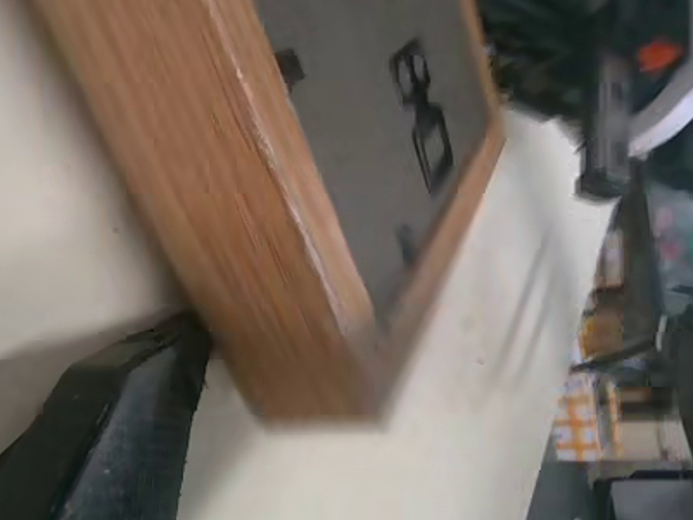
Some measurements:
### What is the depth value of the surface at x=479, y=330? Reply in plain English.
The depth of the surface at x=479, y=330 is 0.213 meters.

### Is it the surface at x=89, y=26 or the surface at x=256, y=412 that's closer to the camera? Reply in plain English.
Of the two, the surface at x=89, y=26 and the surface at x=256, y=412, the one nearest the camera is the surface at x=89, y=26.

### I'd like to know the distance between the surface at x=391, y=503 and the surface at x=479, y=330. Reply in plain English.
Going straight from the surface at x=391, y=503 to the surface at x=479, y=330 covers 0.078 meters.

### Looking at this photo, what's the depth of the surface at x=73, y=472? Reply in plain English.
The surface at x=73, y=472 appears at a camera distance of 0.062 meters.

